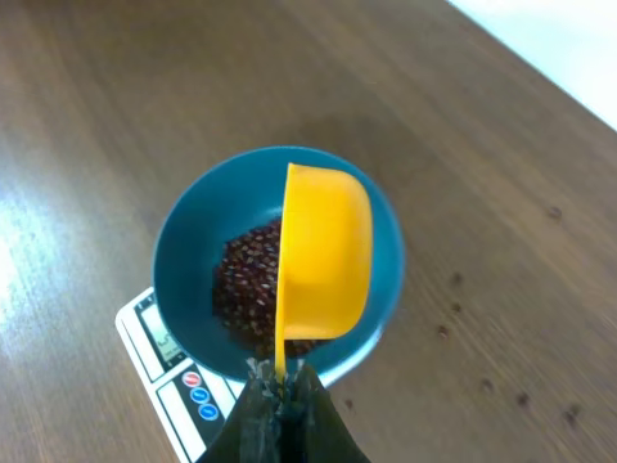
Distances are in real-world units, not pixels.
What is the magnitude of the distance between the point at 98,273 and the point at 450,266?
1.081ft

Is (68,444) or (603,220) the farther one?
(603,220)

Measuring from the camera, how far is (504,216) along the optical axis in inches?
15.13

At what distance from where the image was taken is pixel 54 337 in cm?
37.4

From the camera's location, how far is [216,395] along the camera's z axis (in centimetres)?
32.4

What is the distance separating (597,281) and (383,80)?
0.28 m

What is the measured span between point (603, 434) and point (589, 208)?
0.607ft

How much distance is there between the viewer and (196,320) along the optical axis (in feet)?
0.98

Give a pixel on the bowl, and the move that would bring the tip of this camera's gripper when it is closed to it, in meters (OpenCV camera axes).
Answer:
(192, 245), offset (-0.086, -0.024, 0.226)

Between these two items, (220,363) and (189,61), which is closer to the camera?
(220,363)

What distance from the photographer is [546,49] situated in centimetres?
42.1

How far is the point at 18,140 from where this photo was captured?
47.1 cm

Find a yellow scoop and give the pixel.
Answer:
[324, 264]

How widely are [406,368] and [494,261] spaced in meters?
0.12

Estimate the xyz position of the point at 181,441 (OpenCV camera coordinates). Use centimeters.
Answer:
(-9.8, 16.2, 31.7)

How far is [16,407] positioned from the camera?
35.3cm

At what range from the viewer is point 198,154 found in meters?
0.44

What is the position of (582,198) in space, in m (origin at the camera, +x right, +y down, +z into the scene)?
(0.247, -0.030, 0.385)

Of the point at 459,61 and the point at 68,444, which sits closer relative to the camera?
the point at 68,444
